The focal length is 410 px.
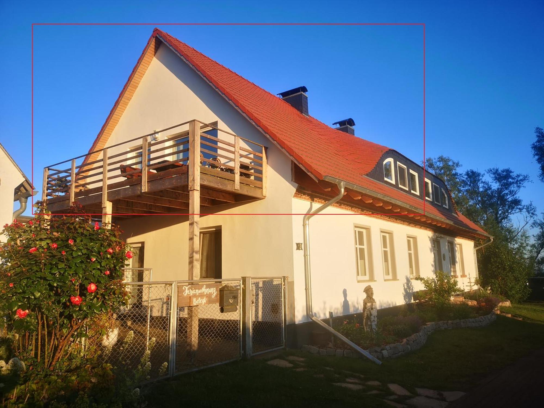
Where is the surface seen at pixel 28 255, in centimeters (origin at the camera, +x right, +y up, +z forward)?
(-266, -56, 450)

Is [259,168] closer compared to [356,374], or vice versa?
[356,374]

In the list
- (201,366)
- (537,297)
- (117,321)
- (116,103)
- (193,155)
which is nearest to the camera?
(117,321)

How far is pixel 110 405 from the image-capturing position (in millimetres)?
4059

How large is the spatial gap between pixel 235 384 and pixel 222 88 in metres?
6.92

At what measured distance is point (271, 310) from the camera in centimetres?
887

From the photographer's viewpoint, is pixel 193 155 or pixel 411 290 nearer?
pixel 193 155

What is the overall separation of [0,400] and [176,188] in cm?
568

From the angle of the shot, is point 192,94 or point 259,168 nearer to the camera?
point 259,168

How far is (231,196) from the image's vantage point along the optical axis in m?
9.62

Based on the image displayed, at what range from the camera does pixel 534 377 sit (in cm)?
679

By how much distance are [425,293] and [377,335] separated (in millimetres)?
5724

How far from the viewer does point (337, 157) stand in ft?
39.9

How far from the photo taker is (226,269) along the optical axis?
9953mm

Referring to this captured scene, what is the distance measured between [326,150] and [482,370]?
685cm

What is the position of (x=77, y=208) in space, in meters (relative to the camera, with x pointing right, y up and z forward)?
(-2.54, -0.06, 5.39)

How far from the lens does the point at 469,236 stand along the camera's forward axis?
839 inches

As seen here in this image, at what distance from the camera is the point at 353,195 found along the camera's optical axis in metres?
10.0

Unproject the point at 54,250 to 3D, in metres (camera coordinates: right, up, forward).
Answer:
(-2.41, -0.51, 4.57)

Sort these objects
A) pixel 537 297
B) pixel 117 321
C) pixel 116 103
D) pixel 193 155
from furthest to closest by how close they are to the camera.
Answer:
pixel 537 297
pixel 116 103
pixel 193 155
pixel 117 321

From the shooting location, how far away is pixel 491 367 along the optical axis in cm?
750

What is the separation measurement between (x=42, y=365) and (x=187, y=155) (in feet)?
29.0

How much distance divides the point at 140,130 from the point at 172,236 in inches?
155
